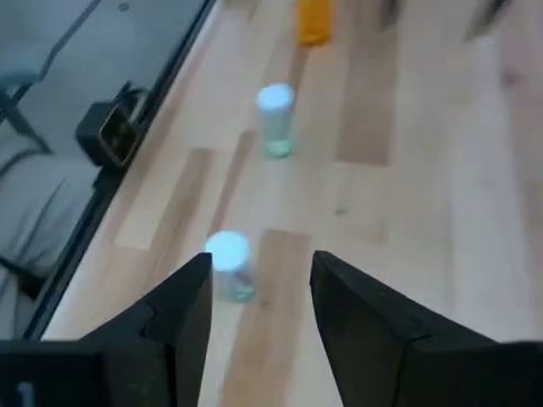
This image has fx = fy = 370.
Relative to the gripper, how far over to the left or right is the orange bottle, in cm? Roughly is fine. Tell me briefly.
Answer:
Around 7 cm to the right.
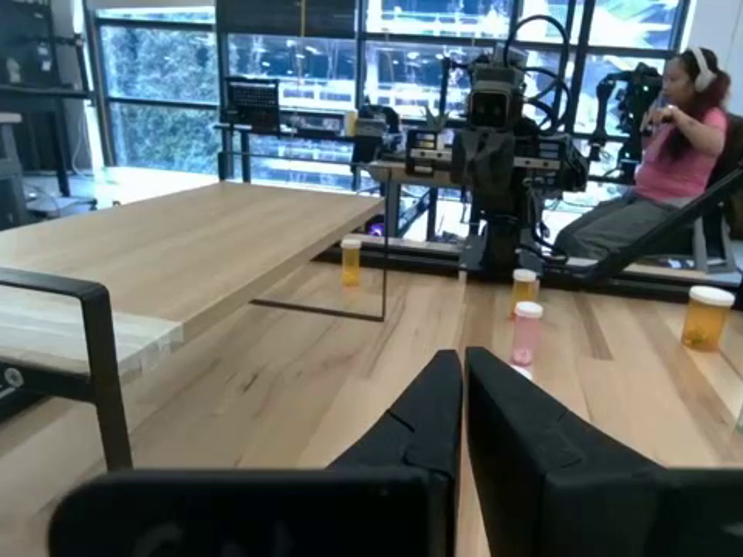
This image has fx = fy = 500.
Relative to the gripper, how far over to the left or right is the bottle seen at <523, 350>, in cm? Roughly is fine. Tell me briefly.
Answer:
Around 10 cm to the right.
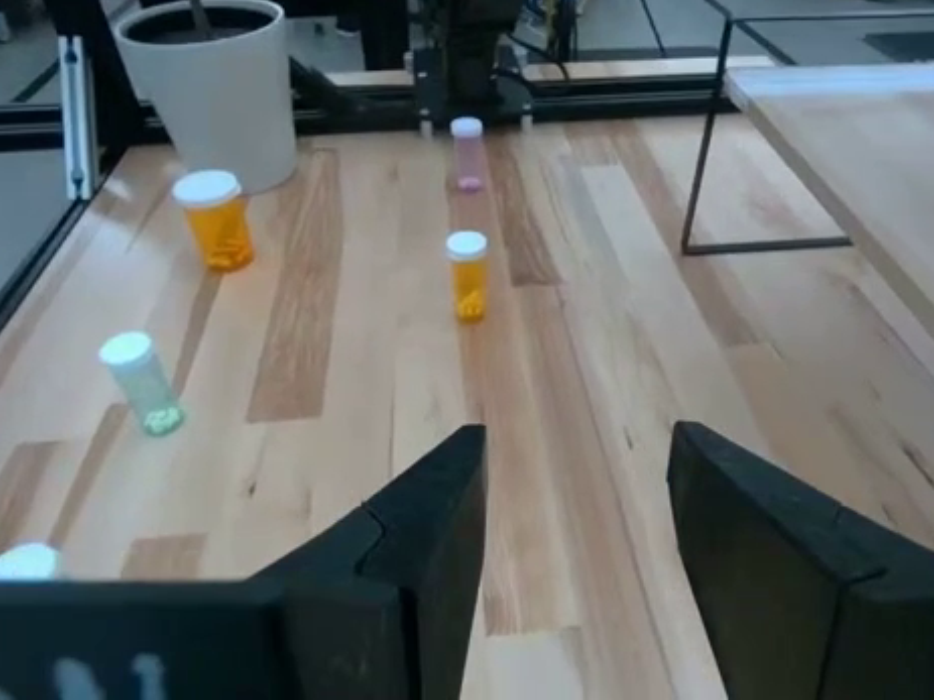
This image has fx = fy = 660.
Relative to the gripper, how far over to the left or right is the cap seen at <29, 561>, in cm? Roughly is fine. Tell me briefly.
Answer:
Around 21 cm to the left.
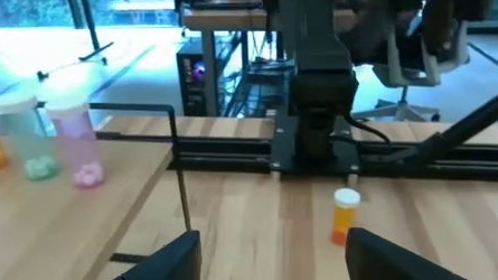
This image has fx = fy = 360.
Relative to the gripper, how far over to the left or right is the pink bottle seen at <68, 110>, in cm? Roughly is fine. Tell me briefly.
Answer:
Around 12 cm to the left.
